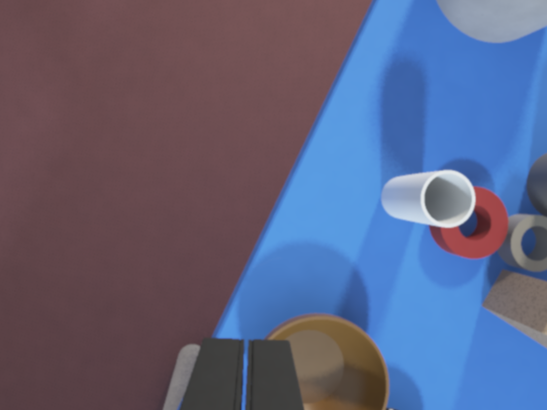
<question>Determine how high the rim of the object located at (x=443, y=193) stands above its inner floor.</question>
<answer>3 inches</answer>
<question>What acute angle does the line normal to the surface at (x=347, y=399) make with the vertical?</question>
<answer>44°</answer>
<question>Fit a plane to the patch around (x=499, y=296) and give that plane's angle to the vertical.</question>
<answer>0°</answer>
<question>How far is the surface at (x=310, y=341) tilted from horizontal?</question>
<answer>0°</answer>
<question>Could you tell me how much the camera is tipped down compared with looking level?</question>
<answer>82°</answer>
